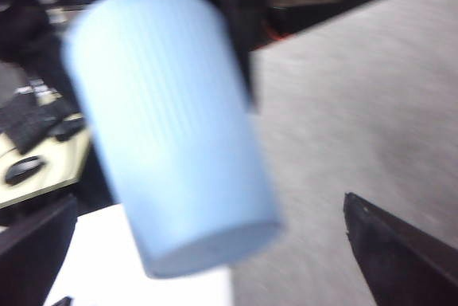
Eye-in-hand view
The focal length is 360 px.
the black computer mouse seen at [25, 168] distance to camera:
90.8 centimetres
